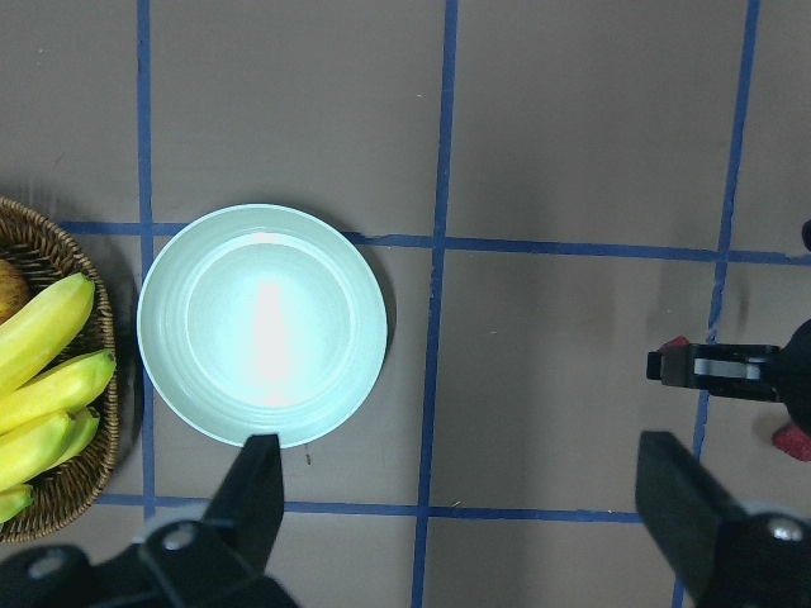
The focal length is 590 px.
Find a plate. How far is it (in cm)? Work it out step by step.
Pixel: (260, 323)
Opposite edges: (137, 325), (385, 325)
Size in the image = 385 − 137 = 248 px
Physical size ≈ 19.3 cm
Depth = focal length × physical size ÷ size in the image = 590 × 19.3 ÷ 248 = 45.9 cm
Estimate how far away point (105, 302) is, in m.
0.448
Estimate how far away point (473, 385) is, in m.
0.504
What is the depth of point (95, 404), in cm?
46.3
